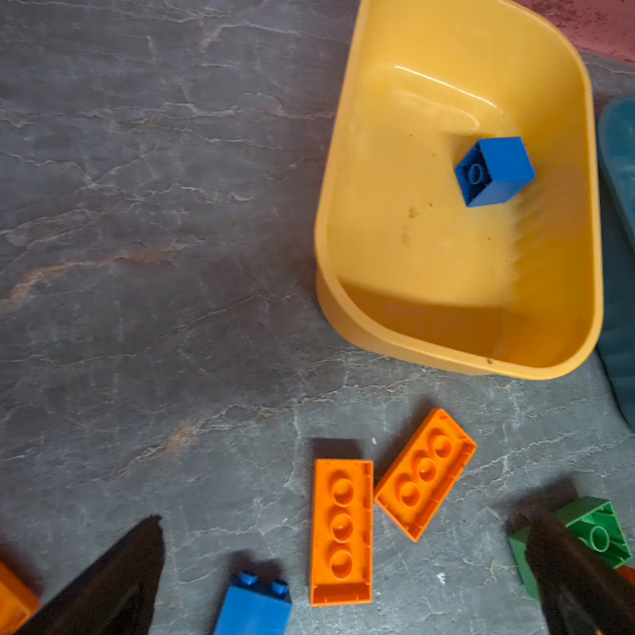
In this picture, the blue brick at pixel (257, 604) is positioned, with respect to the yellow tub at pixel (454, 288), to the left.
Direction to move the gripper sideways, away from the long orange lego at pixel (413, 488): left.
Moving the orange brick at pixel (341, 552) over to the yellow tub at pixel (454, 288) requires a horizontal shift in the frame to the right.
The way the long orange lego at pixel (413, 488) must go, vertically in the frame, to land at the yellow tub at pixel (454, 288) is up.
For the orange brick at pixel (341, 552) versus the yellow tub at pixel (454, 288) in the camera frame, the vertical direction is down.
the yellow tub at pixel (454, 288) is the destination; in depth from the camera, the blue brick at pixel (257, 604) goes farther
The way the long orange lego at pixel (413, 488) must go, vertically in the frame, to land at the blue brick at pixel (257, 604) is down.
